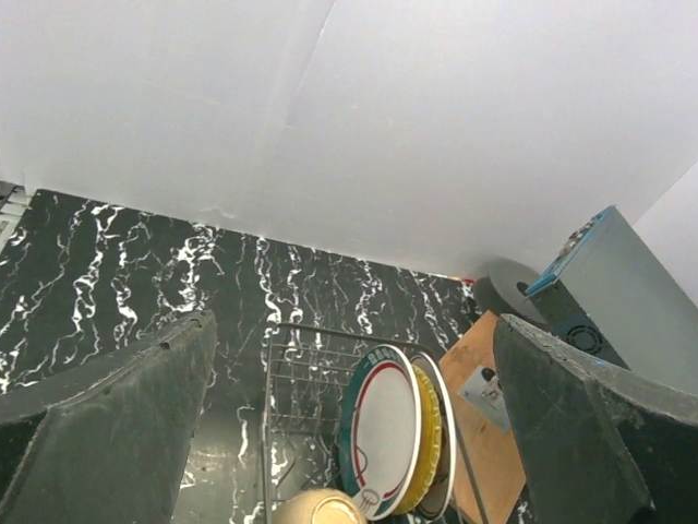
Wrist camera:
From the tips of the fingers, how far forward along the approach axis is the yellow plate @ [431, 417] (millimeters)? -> 124
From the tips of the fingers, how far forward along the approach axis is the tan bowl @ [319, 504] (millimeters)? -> 43
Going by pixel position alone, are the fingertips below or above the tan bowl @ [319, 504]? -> above
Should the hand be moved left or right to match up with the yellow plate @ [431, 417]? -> right
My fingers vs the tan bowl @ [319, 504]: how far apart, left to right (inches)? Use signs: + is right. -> -1.6
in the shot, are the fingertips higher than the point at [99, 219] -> no
